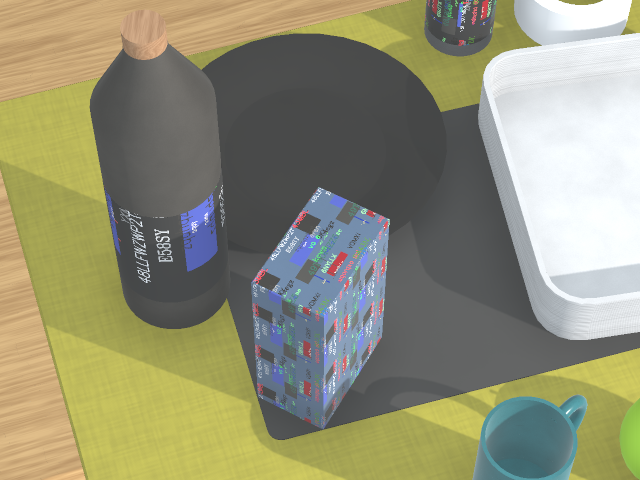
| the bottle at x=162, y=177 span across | 8 centimetres |
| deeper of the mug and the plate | The plate |
